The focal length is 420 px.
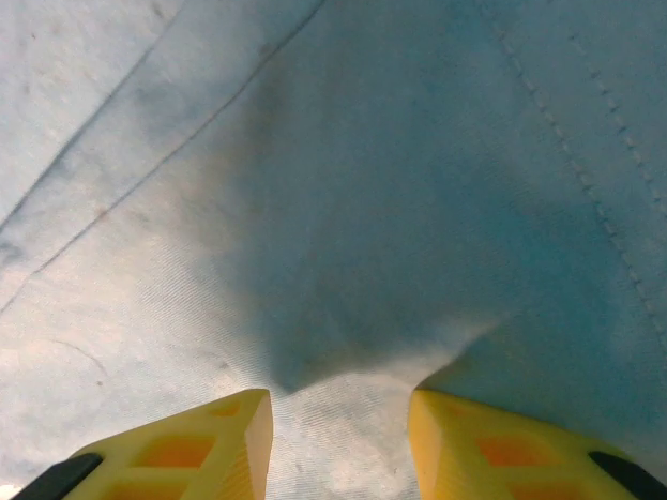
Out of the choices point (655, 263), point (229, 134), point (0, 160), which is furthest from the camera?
point (0, 160)

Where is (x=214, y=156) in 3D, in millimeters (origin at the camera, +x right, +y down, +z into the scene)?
(-25, -20, 88)

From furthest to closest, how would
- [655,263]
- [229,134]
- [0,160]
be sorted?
[0,160] > [229,134] > [655,263]

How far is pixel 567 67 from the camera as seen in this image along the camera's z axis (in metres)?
0.059

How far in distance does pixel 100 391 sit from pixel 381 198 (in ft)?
0.409

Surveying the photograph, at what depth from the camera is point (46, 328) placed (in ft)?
0.463

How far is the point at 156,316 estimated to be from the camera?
4.54 inches

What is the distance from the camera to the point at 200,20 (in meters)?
0.078

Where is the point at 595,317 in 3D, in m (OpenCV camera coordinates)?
(0.044, 0.011, 0.070)

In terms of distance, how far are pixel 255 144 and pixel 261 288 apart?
0.107 ft

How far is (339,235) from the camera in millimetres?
83

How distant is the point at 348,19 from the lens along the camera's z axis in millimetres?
68

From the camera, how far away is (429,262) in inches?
3.06

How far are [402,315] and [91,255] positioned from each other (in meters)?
0.089

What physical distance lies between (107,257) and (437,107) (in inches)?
3.74

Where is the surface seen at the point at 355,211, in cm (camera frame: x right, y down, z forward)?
(0.4, -0.7, 8.0)

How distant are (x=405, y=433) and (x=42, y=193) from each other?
11.5cm

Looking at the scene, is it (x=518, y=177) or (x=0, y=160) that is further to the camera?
(x=0, y=160)

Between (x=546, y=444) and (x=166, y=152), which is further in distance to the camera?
(x=166, y=152)

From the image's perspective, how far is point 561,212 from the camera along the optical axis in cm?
6.6

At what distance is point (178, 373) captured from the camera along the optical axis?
0.397 ft

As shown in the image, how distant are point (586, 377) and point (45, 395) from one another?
18.1 centimetres

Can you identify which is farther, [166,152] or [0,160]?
[0,160]
